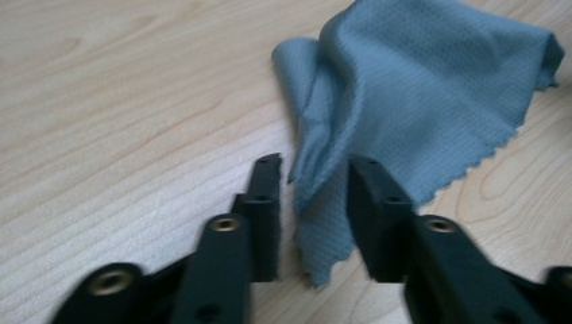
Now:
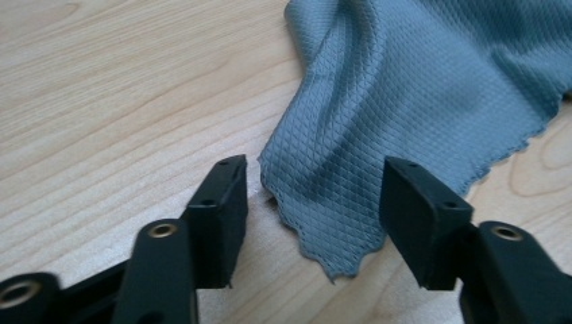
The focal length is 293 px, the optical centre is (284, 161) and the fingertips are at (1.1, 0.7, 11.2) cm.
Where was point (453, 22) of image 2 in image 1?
[421, 62]
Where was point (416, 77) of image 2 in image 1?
[389, 113]
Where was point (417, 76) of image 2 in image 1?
[390, 112]
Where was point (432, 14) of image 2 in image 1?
[402, 56]
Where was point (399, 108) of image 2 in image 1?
[376, 140]
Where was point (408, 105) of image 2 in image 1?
[381, 138]
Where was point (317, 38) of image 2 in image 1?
[304, 83]
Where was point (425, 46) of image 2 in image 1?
[397, 86]
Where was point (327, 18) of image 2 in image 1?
[310, 64]
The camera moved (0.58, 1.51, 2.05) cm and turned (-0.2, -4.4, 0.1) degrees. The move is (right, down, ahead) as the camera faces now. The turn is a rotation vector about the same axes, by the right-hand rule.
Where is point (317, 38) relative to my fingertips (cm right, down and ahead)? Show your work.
In image 1: (304, 83)
Lens distortion: small
With the camera's turn undone = (304, 83) rotated by (0.2, 4.4, -0.1) degrees = (327, 81)
Parallax in y = 81 - 38 = 43 px
Pixels from centre = 81 - 161 = -80 px
Depth = (focal length * move down - pixels from centre * move ahead) / parallax = (293 * 1.51 - (-80) * 2.05) / 43 = (442.43 - (-164)) / 43 = 606.43 / 43 = 14.1 cm
Right of the camera = (x - centre x) * depth / focal length = (317 - 284) * 14.1 / 293 = 1.6 cm
Down from the camera = (y - centre y) * depth / focal length = (38 - 161) * 14.1 / 293 = -5.9 cm
From the fingertips = (right, down, depth) - fingertips = (1.6, -5.9, 14.1) - (1.1, 0.7, 11.2) = (0.5, -6.6, 2.9) cm
Between the fingers? no
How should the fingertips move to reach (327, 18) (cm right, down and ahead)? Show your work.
In image 1: (310, 64)
Lens distortion: small
With the camera's turn undone = (310, 64) rotated by (0.2, 4.4, -0.1) degrees = (333, 62)
Parallax in y = 62 - 18 = 44 px
Pixels from centre = 62 - 161 = -99 px
Depth = (focal length * move down - pixels from centre * move ahead) / parallax = (293 * 1.51 - (-99) * 2.05) / 44 = (442.43 - (-202.95)) / 44 = 645.38 / 44 = 14.7 cm
Right of the camera = (x - centre x) * depth / focal length = (327 - 284) * 14.7 / 293 = 2.2 cm
Down from the camera = (y - centre y) * depth / focal length = (18 - 161) * 14.7 / 293 = -7.2 cm
From the fingertips = (right, down, depth) - fingertips = (2.2, -7.2, 14.7) - (1.1, 0.7, 11.2) = (1.1, -7.9, 3.5) cm
Between the fingers? no
